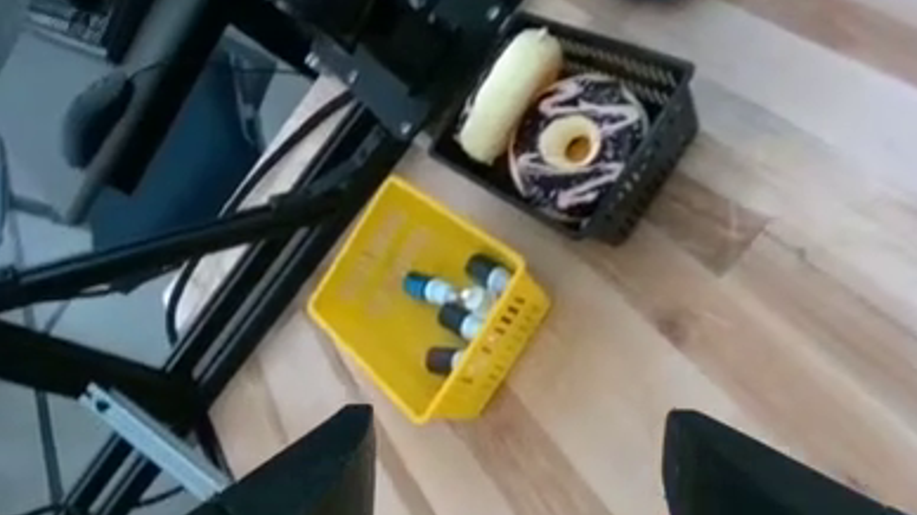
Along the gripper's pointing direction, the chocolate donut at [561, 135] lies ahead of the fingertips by thirty-six centimetres.
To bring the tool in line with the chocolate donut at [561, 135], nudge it right.
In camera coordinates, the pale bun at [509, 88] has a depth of forty-four centimetres.
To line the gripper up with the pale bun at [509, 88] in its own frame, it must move two centimetres up.
